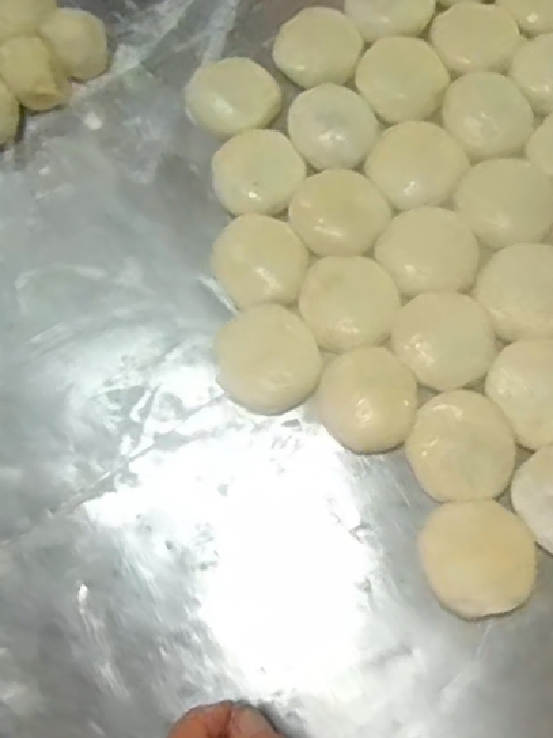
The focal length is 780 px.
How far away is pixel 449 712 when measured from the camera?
408mm

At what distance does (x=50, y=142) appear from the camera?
20.88 inches

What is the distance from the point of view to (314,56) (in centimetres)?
51.3

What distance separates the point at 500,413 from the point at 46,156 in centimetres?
33.8

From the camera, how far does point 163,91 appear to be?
534 millimetres

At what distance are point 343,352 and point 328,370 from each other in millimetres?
13

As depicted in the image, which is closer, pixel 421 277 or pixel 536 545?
pixel 536 545

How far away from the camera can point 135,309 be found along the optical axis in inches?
19.18

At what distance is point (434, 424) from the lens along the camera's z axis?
43.8 centimetres

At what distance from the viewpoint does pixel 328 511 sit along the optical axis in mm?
441

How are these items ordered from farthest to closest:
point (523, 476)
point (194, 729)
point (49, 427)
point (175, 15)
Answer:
point (175, 15) > point (49, 427) > point (523, 476) > point (194, 729)

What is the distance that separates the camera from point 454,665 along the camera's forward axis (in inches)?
16.32

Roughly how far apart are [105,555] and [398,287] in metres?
0.229

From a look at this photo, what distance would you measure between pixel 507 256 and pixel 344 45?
18.2 cm

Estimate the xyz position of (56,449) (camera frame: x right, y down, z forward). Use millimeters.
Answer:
(-129, 47, 471)

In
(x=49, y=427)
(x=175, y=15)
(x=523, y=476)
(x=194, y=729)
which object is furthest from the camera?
(x=175, y=15)

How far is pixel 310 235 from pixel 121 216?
12.6cm

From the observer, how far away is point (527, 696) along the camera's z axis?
0.408 meters

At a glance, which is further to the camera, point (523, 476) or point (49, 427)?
point (49, 427)

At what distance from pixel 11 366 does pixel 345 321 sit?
0.203 m

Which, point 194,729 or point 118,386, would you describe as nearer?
point 194,729

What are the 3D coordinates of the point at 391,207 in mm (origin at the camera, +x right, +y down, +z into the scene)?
(71, -100, 479)

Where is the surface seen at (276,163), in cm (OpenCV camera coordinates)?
(0.0, -13.0, 49.2)
